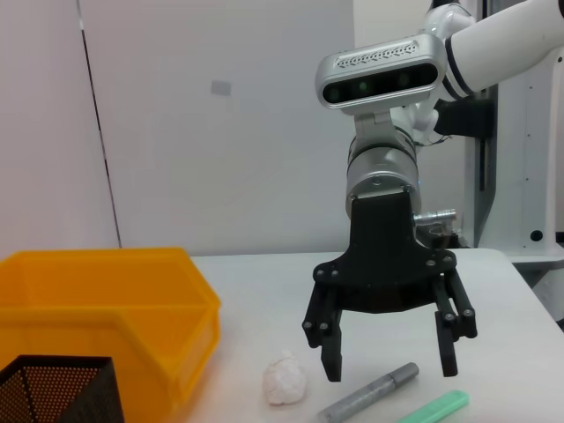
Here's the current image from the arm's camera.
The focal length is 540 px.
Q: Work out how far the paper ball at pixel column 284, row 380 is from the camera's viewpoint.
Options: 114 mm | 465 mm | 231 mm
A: 465 mm
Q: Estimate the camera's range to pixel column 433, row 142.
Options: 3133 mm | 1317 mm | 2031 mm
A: 2031 mm
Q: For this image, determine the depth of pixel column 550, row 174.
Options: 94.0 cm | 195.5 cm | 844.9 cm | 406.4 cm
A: 195.5 cm
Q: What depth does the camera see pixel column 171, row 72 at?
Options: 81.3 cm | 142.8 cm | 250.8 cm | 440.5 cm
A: 81.3 cm
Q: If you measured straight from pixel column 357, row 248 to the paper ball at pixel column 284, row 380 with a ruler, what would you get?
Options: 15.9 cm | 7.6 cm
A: 15.9 cm
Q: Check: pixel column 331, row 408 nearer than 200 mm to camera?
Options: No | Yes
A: No
